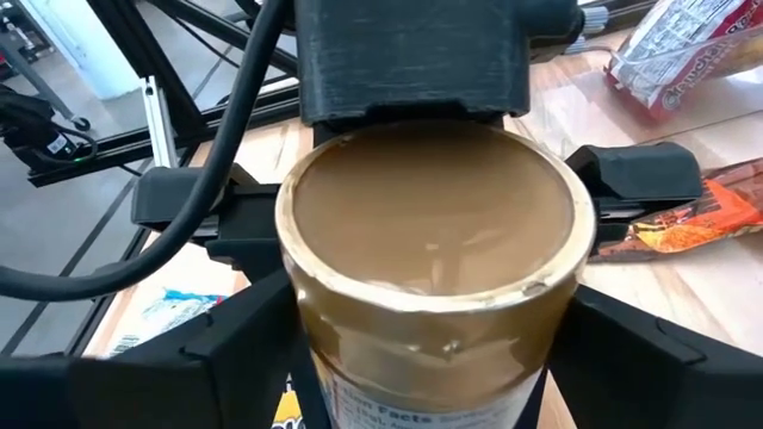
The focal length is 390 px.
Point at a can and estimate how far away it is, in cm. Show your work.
Position in the image: (435, 219)
Opposite edges: (290, 274), (576, 274)
Size in the image = 576 - 290 = 286 px
Actual size ≈ 4.7 cm
Distance = focal length × actual size / size in the image = 390 × 4.7 / 286 = 6.4 cm
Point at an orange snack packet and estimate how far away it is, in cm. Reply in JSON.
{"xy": [724, 215], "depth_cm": 24.3}
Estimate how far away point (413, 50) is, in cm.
7.2
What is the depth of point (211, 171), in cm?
10.7
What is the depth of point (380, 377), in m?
0.07
